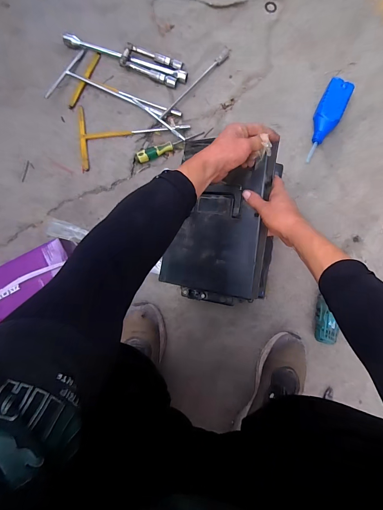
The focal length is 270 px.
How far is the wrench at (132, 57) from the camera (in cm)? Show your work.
Edges: (64, 34), (186, 82)
Actual span parallel to the image plane ≈ 35.9 cm
Apparent span = √((186 − 64)² + (82 − 34)²) = 131 px
Distance from the camera = focal length × actual span ÷ apparent span = 270 × 35.9 ÷ 131 = 74.0 cm
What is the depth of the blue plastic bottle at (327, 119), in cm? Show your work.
Edges: (347, 81), (306, 162)
Actual span parallel to the image plane ≈ 24.9 cm
Apparent span = √((347 − 306)² + (162 − 81)²) = 91 px
Distance from the camera = focal length × actual span ÷ apparent span = 270 × 24.9 ÷ 91 = 73.9 cm
